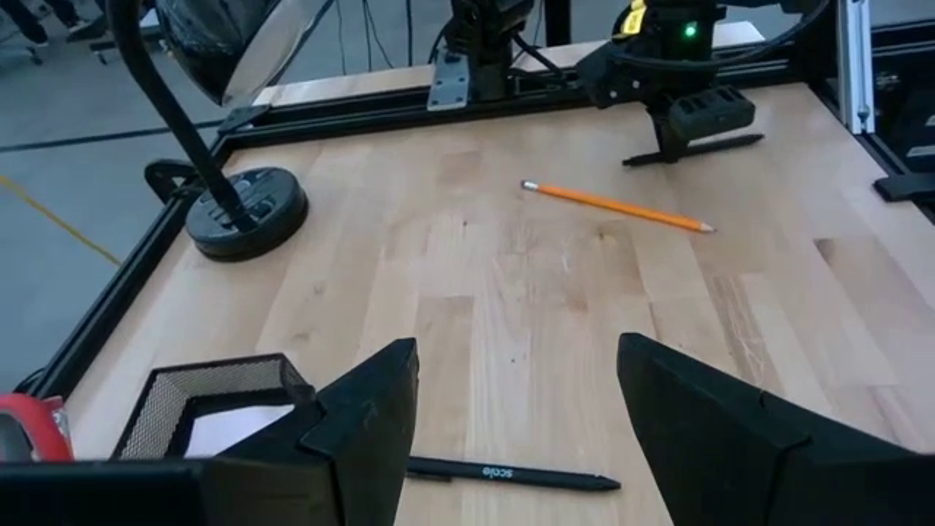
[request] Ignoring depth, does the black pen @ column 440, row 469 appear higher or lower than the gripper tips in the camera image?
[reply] The black pen @ column 440, row 469 is lower in the camera image.
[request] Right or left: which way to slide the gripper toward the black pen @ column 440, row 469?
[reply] Pretty sure it's left.
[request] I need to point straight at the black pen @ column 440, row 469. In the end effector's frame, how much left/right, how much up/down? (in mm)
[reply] You'd move 31 millimetres left and 170 millimetres down.
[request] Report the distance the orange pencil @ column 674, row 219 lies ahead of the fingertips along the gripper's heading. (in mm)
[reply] I'd say 315 millimetres.
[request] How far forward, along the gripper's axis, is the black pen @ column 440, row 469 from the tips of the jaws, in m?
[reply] About 0.145 metres.
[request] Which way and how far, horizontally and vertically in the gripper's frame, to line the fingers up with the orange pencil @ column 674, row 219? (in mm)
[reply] Move 170 millimetres right and 48 millimetres down.
